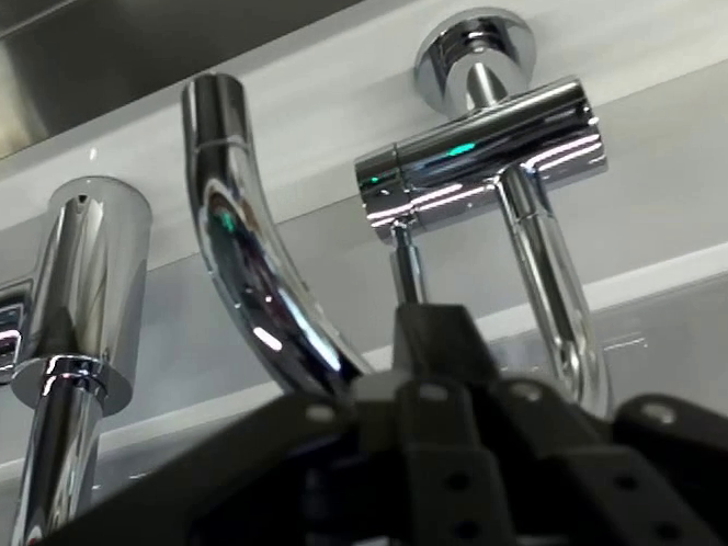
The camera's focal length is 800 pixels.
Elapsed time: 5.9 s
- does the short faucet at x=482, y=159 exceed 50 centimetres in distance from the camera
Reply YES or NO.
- NO
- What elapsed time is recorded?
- The recorded elapsed time is 5.9 s.
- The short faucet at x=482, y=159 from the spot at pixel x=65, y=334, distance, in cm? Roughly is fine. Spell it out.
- Nineteen centimetres
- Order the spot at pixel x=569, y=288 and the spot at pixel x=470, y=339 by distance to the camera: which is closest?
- The spot at pixel x=470, y=339
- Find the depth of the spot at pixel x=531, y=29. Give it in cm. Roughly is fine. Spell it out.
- Thirty-seven centimetres
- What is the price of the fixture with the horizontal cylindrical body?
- Its price cannot be determined from the photo.
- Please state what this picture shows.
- The picture shows several shiny chrome faucets in front of a pale surface, with a black gripper in the foreground.
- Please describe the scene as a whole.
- Several polished metal faucets and pipe-like fittings are seen at a tilted angle against a white and grey background. A dark mechanical gripper with jointed fingers occupies the lower part of the view, close to the fixtures.
